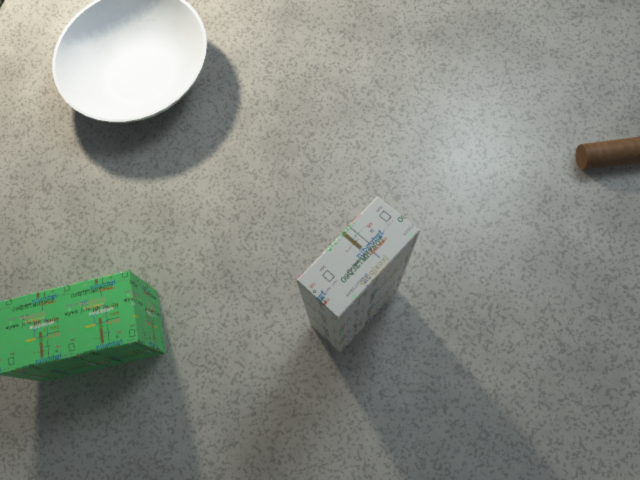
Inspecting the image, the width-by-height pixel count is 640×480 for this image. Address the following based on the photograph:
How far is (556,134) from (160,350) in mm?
453

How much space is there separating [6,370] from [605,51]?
672mm

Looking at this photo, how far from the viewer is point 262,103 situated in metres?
0.620

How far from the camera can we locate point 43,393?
527 mm

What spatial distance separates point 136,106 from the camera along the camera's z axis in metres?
0.621

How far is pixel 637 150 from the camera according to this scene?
556mm

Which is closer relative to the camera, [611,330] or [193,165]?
[611,330]

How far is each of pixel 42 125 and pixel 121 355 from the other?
0.304m

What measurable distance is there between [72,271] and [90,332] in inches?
5.03

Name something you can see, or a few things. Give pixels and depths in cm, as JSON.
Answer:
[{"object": "bowl", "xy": [129, 58], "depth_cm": 64.3}, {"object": "box", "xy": [78, 328], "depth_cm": 46.6}]

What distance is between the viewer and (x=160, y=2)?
63.1cm

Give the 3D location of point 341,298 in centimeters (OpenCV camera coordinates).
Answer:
(1.4, 3.8, 36.8)

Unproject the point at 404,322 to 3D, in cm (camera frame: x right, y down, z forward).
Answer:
(8.0, 7.8, 53.6)

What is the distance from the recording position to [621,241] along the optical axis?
1.813 ft

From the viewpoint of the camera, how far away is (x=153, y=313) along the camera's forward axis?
1.718ft

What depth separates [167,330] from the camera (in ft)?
1.779

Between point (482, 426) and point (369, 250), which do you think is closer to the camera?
point (369, 250)

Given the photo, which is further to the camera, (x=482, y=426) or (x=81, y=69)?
(x=81, y=69)
